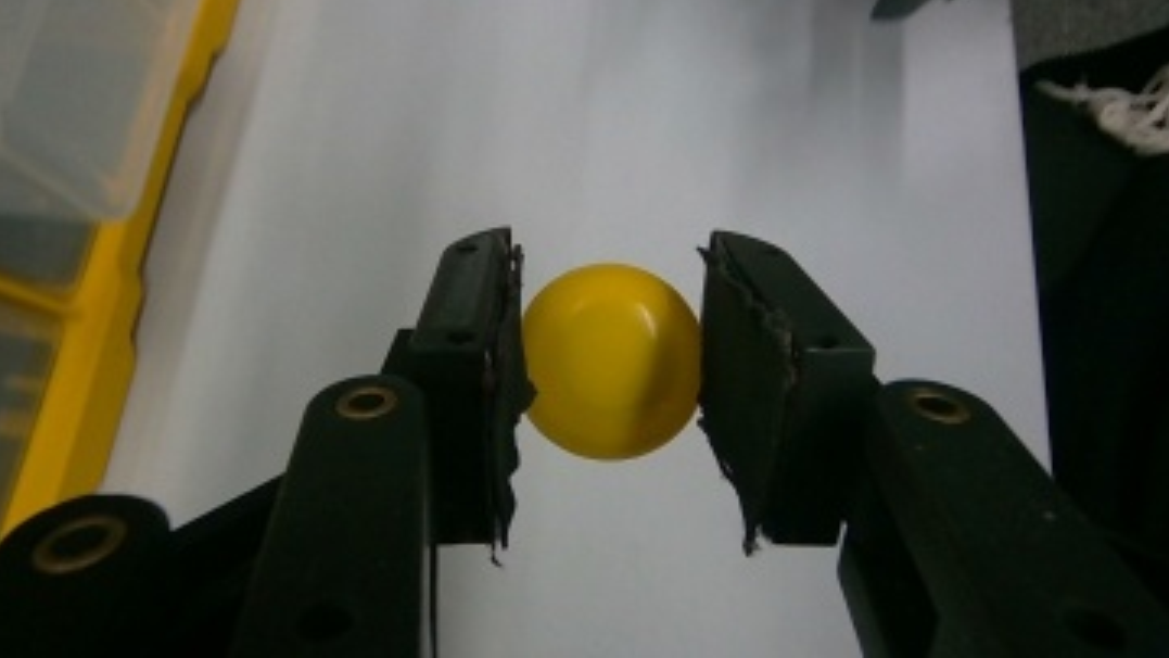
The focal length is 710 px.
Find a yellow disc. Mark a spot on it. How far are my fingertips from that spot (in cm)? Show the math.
Where the fingertips would meet: at (604, 314), depth ~ 11.4 cm
Yellow disc: at (613, 340), depth ~ 8.9 cm
Forward = object depth - fingertip depth = 8.9 - 11.4 = -2.5 cm
Right of the fingertips ~ -0.1 cm
Down from the fingertips ~ 0.2 cm
Total distance = sqrt(forward**2 + right**2 + down**2) = sqrt((-2.5)**2 + (-0.1)**2 + 0.2**2) = 2.5 cm
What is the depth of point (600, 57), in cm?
31.0
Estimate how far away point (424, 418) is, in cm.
6.8
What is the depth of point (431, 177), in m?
0.296
